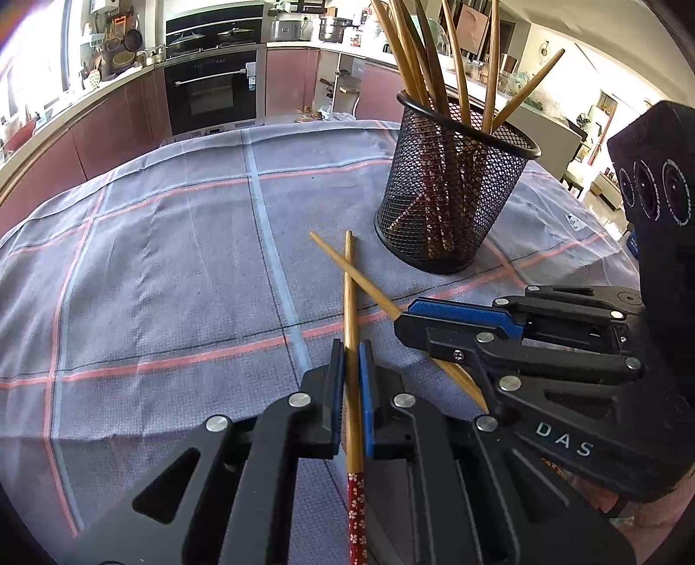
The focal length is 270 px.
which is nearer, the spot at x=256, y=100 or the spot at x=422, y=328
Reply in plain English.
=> The spot at x=422, y=328, I think.
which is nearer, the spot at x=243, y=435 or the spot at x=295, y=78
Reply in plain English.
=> The spot at x=243, y=435, I think.
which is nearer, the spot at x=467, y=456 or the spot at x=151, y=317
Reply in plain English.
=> The spot at x=467, y=456, I think.
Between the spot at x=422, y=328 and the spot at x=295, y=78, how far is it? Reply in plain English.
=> Approximately 2387mm.
